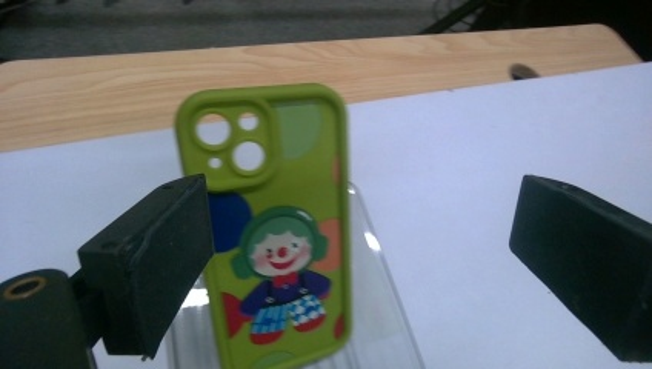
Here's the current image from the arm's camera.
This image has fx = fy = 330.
What distance is the spot at pixel <102, 212> from the camera at (cm)? Format: JSON

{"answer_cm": 21.5}

How much distance separates the camera from the spot at pixel <106, 43> (cm)? Format: JSON

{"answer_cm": 111.2}

Which is at less depth: the spot at pixel <451, 234> or the spot at pixel <369, 86>? Format: JSON

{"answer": "spot at pixel <451, 234>"}

